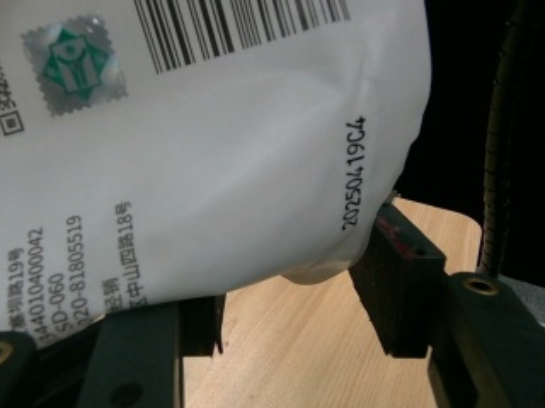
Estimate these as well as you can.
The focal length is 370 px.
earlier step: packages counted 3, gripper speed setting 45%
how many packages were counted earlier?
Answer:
3 packages were counted earlier.
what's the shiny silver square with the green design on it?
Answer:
it looks like a sticker or seal stuck on the packaging.
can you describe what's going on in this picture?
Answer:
a white plastic package with printed text fills much of the view, sitting at the dark fingers of a gripper. below it there's a light wooden surface, and the background at the upper right is mostly black.
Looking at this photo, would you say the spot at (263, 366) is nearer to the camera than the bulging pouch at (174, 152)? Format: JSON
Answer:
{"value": false}
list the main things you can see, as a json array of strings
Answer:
["white plastic package", "dark gripper fingers", "wooden surface", "dark ribbed cable"]
